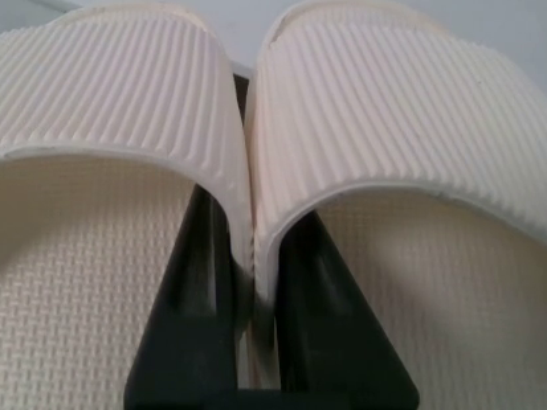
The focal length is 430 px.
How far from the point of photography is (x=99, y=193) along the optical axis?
141 mm

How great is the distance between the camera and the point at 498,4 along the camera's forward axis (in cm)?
33.6

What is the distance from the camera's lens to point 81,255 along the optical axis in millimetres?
126

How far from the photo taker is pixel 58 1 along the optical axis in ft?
1.072

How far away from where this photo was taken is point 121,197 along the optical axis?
142 millimetres

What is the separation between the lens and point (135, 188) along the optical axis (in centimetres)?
14.2

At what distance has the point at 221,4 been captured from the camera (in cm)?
31.8

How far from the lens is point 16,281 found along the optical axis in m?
0.122
